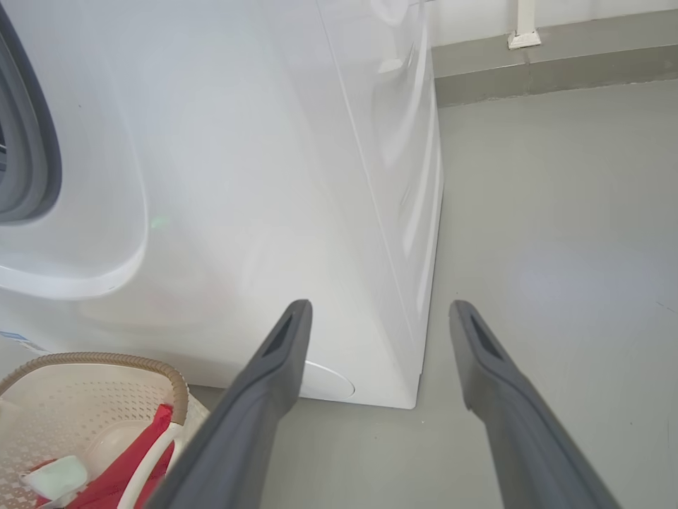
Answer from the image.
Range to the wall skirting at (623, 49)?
623 millimetres
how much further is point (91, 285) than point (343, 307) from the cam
85 millimetres
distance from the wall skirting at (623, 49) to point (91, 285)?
945 millimetres
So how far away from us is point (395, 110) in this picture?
261 millimetres
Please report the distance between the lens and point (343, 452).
350 millimetres
